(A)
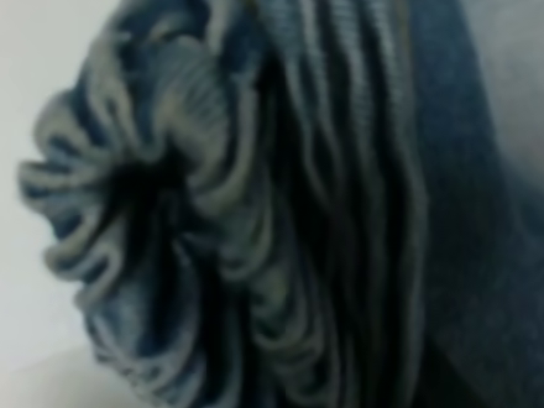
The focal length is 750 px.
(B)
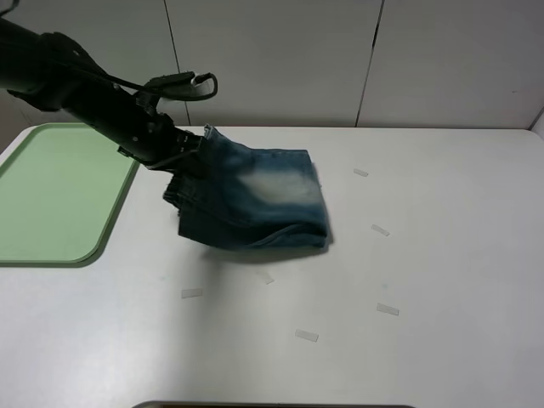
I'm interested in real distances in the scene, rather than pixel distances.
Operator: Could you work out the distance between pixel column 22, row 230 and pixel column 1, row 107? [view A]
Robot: Around 2.9 cm
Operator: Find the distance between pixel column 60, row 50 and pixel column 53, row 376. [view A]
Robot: Around 7.6 cm
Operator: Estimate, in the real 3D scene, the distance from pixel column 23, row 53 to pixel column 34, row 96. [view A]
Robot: Around 1.0 cm
